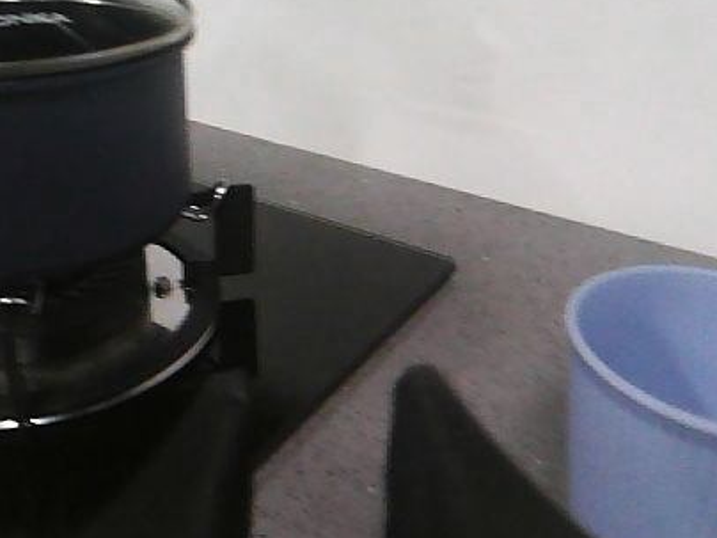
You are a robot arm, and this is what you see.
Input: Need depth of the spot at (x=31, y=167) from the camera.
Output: It's roughly 0.31m from the lens.
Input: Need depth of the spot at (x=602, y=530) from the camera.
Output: It's roughly 0.26m from the lens.
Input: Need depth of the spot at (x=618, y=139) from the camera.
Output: It's roughly 0.53m from the lens.
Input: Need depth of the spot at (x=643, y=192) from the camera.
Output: It's roughly 0.53m from the lens.
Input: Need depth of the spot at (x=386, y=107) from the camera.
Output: It's roughly 0.60m from the lens.
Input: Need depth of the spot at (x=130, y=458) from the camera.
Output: It's roughly 0.34m from the lens.
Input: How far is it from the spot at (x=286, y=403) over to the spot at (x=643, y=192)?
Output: I'd say 0.28m.
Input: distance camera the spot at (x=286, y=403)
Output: Its depth is about 0.37m.
